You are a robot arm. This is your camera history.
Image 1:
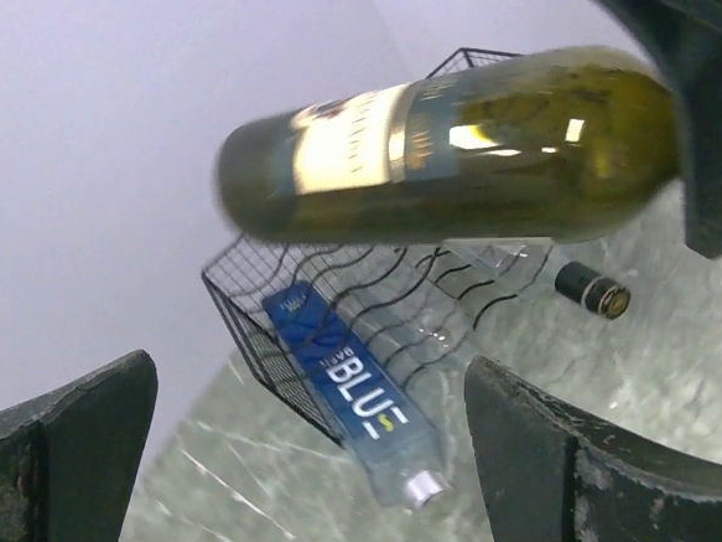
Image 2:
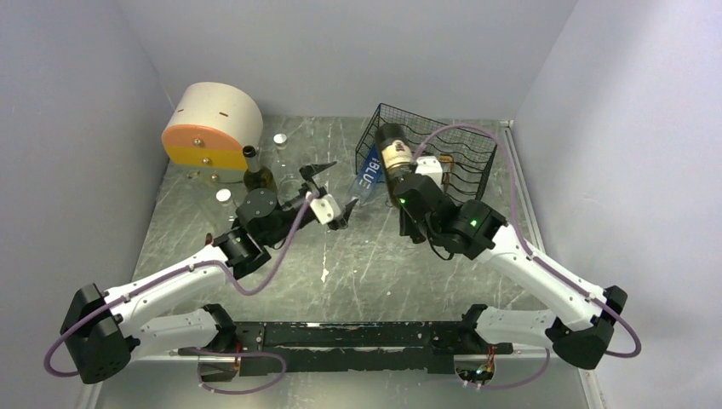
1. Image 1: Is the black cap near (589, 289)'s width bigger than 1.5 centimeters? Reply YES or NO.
YES
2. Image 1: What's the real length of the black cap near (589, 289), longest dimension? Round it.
6 centimeters
